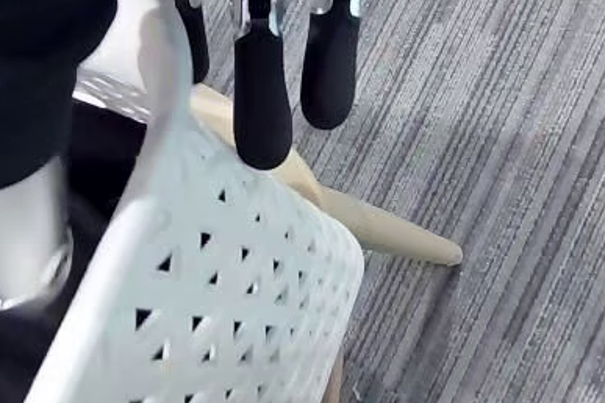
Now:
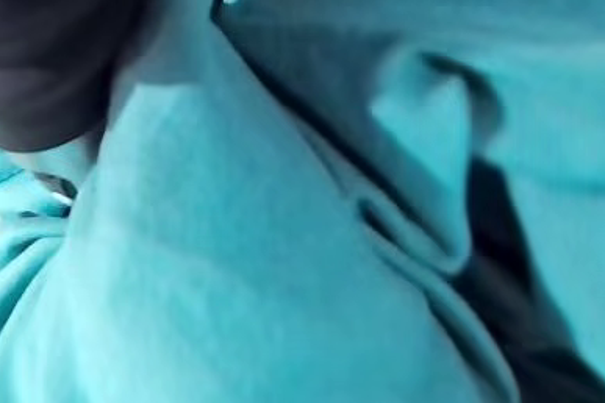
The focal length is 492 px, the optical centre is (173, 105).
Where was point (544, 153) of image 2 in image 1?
out of view
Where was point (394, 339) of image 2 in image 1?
out of view
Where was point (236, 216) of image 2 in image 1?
out of view
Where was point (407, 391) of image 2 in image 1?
out of view
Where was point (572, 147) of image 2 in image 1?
out of view
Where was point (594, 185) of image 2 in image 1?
out of view
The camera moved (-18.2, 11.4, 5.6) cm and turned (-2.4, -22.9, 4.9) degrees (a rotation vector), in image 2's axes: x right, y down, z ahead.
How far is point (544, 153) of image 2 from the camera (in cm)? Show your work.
Match in image 1: out of view, so can't triangulate
Estimated depth ≈ 6.9 cm
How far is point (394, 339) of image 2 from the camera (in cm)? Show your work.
Match in image 1: out of view, so can't triangulate
Estimated depth ≈ 6.3 cm
